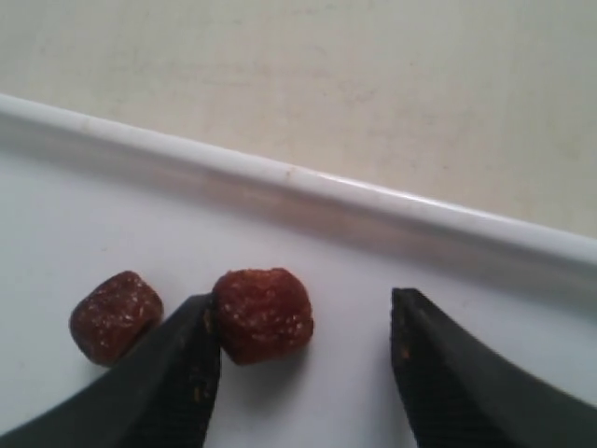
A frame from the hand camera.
| point (109, 246) z-depth | 0.152 meters |
| point (483, 362) compared to point (498, 129), nearer | Point (483, 362) |
| distance to point (257, 342) minus distance to point (506, 399) | 0.046 meters |
| true distance point (498, 129) to point (506, 399) | 0.085 meters |
| camera range to point (30, 238) | 0.158 meters |
